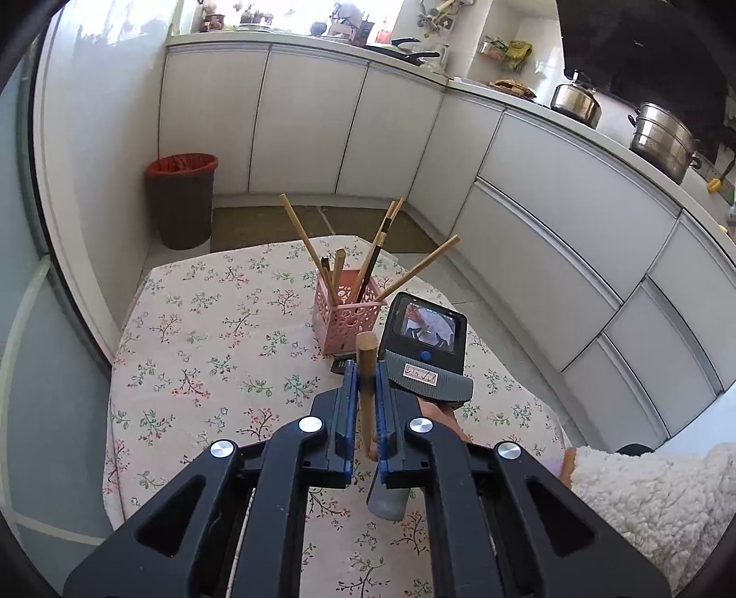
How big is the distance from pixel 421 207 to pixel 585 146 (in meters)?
0.866

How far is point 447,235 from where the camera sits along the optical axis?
3.950ft

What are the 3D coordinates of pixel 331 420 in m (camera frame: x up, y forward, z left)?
(-0.038, 0.084, 0.012)

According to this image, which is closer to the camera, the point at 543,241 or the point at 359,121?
the point at 543,241

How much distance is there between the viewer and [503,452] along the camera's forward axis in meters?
0.063

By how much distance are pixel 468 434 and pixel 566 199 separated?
2.464ft

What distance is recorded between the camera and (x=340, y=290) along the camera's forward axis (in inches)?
16.02

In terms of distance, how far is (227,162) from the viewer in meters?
0.939

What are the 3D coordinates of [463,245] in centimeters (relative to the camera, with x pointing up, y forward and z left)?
(23.0, 112.1, -39.7)

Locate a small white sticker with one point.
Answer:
[420,375]

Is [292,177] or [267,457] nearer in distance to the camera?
[267,457]

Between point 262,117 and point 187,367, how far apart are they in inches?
38.46

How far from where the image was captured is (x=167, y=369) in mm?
302

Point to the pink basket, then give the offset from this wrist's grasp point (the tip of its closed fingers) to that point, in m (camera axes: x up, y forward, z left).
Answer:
[345,313], offset (0.019, 0.220, 0.027)

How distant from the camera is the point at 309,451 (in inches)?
2.80

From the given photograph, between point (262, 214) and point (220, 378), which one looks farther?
point (262, 214)

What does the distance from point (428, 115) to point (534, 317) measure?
99.6cm

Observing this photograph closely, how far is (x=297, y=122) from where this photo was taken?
93.9cm

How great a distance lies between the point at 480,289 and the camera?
1.103 m

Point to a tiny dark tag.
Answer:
(340, 365)
